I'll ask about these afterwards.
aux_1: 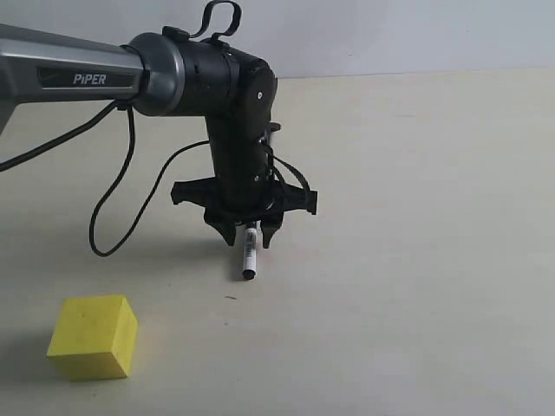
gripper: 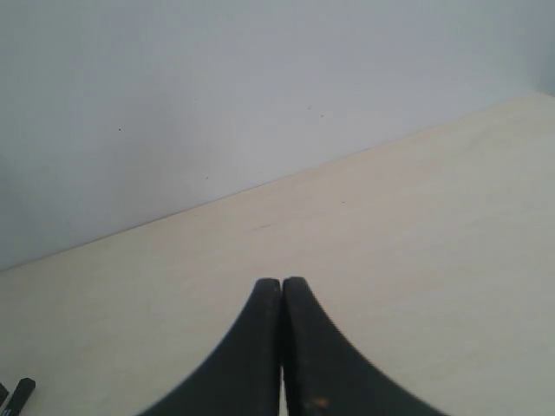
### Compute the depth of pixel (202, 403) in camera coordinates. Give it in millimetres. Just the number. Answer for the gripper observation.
63

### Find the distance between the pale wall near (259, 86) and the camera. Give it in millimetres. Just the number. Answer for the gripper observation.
624

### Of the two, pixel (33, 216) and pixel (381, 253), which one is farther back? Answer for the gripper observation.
pixel (33, 216)

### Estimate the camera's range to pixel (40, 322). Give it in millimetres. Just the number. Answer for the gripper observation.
530

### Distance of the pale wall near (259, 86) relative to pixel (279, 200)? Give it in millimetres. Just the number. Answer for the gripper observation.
169

